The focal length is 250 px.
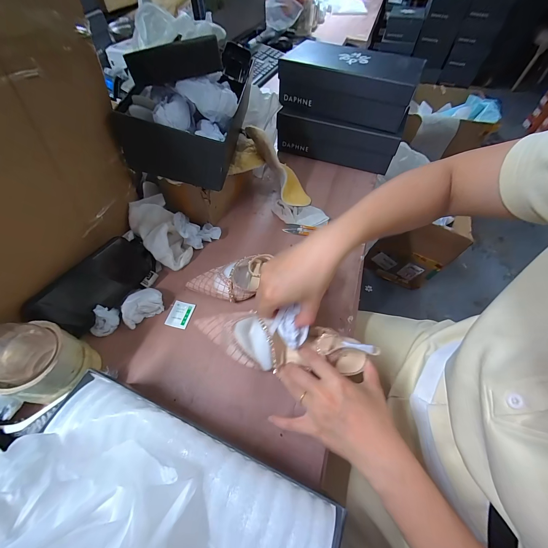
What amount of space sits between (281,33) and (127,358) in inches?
57.19

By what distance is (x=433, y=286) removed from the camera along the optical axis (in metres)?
1.31

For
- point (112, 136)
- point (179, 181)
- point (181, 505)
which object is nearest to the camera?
point (181, 505)

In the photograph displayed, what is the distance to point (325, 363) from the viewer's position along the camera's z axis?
29.7 cm

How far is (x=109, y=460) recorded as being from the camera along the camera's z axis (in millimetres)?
232

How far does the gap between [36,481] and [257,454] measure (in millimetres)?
234

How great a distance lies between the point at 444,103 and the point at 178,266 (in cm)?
185.7

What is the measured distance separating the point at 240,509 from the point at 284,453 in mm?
139

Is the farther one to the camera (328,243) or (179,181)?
(179,181)

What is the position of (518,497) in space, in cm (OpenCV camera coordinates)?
(19.2, 17.6, 19.9)

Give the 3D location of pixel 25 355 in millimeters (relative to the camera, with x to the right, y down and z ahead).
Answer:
(-273, 89, 278)

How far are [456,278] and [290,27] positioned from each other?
4.767 feet

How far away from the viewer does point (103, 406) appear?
0.812 feet

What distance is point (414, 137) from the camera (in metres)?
1.28

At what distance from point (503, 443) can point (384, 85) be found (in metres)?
0.60

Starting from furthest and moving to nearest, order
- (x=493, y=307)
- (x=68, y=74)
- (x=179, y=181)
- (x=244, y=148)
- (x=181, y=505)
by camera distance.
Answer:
(x=244, y=148)
(x=179, y=181)
(x=68, y=74)
(x=493, y=307)
(x=181, y=505)

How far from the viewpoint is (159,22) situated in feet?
1.79

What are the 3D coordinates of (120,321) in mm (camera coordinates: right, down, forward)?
(-243, 76, 401)

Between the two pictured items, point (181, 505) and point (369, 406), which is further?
point (369, 406)

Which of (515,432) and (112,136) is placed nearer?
(515,432)

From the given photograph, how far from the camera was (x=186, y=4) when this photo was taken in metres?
0.82

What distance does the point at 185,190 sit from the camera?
512mm

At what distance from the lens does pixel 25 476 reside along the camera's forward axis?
15.7 cm
